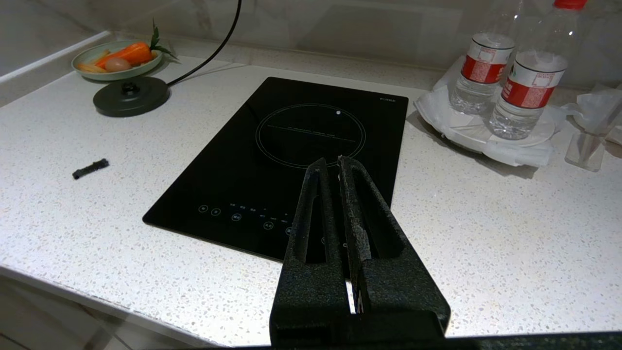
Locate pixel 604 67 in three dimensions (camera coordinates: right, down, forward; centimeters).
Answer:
(53.2, -19.7, 56.5)

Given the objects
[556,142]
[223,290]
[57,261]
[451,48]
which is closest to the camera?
[223,290]

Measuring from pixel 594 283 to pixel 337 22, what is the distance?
592mm

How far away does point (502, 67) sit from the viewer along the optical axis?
495mm

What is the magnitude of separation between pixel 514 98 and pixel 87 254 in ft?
2.011

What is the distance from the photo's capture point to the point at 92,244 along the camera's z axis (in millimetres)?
389

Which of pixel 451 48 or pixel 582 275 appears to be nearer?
pixel 582 275

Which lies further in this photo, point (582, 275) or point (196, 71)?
point (196, 71)

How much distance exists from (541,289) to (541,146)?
233 millimetres

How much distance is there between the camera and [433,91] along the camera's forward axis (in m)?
0.588

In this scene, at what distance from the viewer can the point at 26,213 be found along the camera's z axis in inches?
16.69

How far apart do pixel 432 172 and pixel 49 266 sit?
51.8 cm

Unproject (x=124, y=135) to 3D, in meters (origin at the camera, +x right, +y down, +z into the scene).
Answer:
(-0.329, -0.071, 0.548)

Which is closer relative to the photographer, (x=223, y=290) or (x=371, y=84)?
(x=223, y=290)

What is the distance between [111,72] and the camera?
26.78 inches

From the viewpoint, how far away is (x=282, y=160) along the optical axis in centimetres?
49.3

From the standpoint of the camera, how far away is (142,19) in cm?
77.7

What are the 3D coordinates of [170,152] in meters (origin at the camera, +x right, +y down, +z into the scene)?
(-0.231, -0.038, 0.515)

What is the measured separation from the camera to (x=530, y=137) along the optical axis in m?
0.496

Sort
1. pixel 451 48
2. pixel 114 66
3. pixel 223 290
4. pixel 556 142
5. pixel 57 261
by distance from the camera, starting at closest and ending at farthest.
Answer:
pixel 223 290 → pixel 57 261 → pixel 556 142 → pixel 451 48 → pixel 114 66

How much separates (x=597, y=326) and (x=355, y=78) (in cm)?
55.3

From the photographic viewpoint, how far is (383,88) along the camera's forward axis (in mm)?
659

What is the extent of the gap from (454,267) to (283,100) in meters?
0.427
